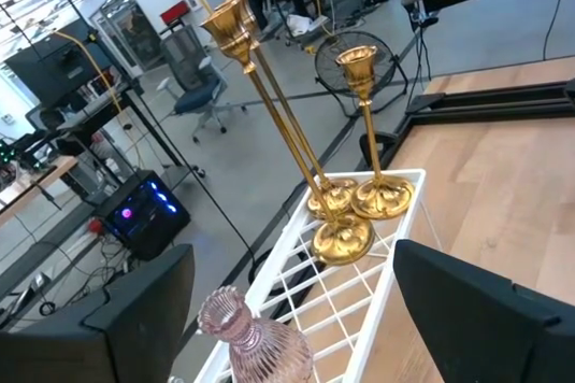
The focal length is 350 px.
sideways alignment to the pink holder at column 252, row 342:
1.6 centimeters to the left
Hand cam up/down from the gripper axis for the pink holder at column 252, row 342:
down
the pink holder at column 252, row 342 depth from viewpoint:
24.9 centimeters
